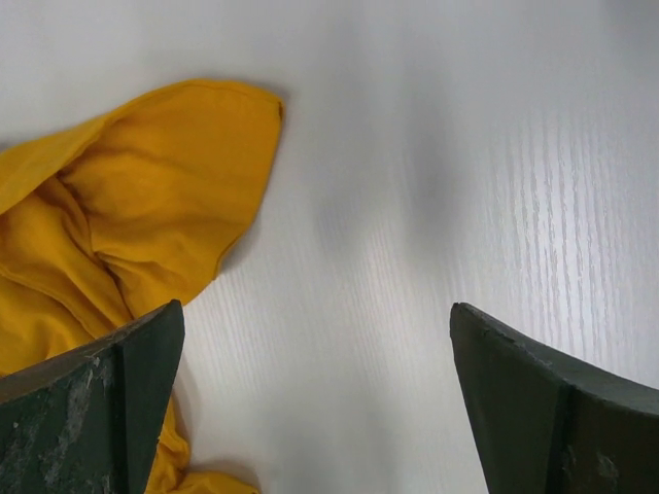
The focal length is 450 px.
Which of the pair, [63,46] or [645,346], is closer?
[645,346]

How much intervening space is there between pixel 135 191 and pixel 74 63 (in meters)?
0.084

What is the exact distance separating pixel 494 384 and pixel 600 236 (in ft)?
0.460

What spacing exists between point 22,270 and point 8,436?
0.223m

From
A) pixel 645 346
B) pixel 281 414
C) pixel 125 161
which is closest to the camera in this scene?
pixel 645 346

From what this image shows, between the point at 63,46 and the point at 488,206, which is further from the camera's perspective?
the point at 63,46

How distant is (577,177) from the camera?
0.209 m

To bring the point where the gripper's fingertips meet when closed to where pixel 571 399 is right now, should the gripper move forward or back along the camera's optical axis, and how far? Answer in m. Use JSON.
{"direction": "back", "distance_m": 0.072}

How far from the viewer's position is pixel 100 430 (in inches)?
3.62

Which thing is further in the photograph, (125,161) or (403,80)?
(125,161)

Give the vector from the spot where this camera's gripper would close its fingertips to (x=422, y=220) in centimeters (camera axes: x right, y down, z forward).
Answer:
(5.3, -3.5, 8.2)

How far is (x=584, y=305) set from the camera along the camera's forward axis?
0.723ft

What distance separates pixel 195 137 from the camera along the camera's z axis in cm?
24.6

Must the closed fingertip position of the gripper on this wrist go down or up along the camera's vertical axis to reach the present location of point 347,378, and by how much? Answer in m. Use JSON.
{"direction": "down", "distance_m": 0.056}

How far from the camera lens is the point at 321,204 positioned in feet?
0.792

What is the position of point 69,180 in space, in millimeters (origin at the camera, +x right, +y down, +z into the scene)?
(-154, -39, 262)

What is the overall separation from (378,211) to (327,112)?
57 millimetres

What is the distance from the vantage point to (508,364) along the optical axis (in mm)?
103

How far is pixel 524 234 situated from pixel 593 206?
3.3cm

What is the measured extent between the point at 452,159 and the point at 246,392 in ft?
0.612

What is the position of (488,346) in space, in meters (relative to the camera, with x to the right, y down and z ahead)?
(0.041, 0.026, 0.114)

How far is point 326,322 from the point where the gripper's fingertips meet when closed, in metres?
0.109

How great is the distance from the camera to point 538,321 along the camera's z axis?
22.7cm

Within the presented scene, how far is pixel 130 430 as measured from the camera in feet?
0.347

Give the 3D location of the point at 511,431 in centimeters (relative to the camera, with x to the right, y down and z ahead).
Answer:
(4.2, 4.2, 10.1)

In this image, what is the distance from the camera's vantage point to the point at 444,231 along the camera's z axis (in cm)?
22.9

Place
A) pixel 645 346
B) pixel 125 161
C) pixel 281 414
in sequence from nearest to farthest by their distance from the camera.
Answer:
pixel 645 346, pixel 125 161, pixel 281 414
